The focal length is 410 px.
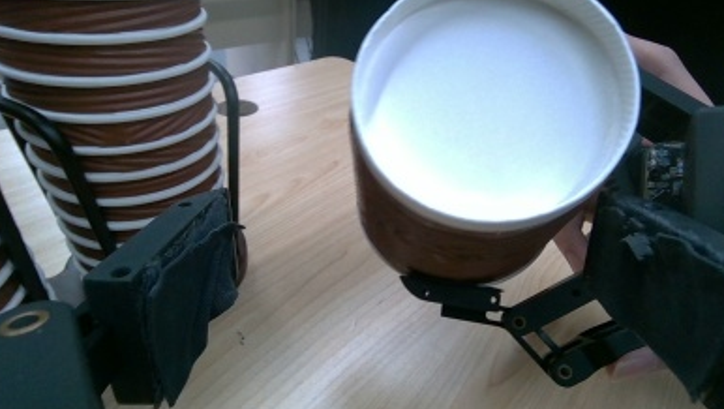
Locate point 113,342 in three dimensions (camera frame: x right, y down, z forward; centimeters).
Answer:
(-4.1, 2.3, 6.7)

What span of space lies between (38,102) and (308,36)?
1.837 meters

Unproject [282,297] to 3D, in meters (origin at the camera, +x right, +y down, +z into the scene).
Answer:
(-0.050, 0.059, 0.260)

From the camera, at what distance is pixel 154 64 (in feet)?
0.553

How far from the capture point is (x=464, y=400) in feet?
0.697

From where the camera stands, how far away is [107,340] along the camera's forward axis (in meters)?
0.066

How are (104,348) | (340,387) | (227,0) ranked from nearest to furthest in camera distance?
(104,348)
(340,387)
(227,0)

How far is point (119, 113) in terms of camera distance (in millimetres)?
169

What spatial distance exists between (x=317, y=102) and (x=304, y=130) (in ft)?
0.274

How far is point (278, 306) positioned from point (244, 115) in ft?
0.933

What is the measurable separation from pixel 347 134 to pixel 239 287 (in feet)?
0.790

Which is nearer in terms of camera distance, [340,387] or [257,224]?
[340,387]

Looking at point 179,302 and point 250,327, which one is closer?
point 179,302

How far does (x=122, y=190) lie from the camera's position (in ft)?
0.612

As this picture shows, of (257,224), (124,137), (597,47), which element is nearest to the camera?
(597,47)

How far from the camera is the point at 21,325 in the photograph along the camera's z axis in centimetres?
6.2

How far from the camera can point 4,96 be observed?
0.569 ft

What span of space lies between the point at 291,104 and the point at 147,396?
0.468 metres

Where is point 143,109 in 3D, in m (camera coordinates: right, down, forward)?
(-0.092, -0.040, 0.173)

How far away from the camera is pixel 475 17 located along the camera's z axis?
10.9cm

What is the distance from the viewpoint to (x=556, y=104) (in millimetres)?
105

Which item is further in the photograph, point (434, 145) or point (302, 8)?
point (302, 8)

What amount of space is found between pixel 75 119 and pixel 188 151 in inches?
1.84
